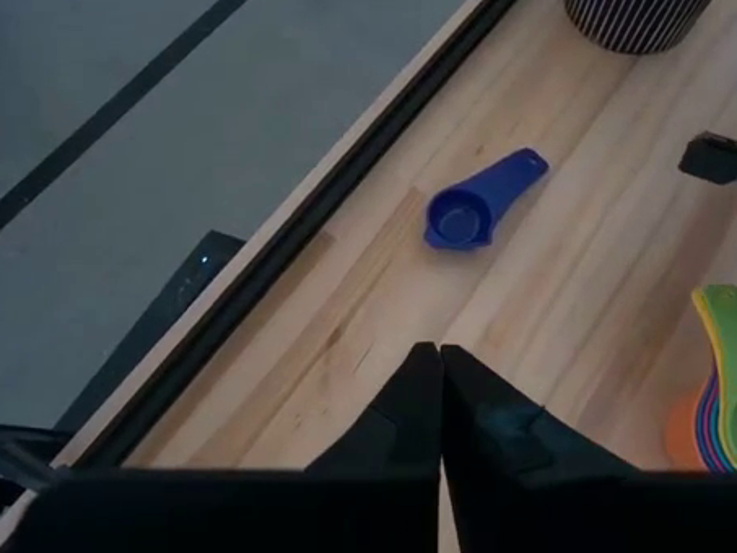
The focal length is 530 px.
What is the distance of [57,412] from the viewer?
1.288 metres

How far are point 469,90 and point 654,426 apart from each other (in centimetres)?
32.3

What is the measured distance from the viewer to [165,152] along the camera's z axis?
4.991ft

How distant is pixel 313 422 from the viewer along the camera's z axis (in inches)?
15.10

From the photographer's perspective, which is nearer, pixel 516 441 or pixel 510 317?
pixel 516 441

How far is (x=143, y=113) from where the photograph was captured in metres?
1.572

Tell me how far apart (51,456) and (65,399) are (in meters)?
1.051

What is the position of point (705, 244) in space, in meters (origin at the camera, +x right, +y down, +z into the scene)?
(0.277, -0.026, 0.415)

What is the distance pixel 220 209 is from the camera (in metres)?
1.450

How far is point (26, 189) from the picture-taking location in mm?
1501

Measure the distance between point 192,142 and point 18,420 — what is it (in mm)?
834

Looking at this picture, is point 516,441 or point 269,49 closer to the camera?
point 516,441

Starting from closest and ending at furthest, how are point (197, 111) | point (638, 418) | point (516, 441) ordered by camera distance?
1. point (516, 441)
2. point (638, 418)
3. point (197, 111)

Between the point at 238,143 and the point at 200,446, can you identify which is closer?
the point at 200,446

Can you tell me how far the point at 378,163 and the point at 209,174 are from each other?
114.0 cm

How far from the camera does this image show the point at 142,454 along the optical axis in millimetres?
382

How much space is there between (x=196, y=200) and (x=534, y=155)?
119.2 centimetres

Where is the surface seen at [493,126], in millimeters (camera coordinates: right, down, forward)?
(112, -134, 465)

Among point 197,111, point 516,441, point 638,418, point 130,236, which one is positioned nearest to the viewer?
point 516,441

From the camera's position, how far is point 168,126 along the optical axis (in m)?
1.552

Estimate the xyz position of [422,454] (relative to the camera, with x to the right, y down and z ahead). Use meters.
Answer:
(0.006, 0.021, 0.062)

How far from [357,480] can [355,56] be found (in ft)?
5.632

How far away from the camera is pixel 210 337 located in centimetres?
39.9
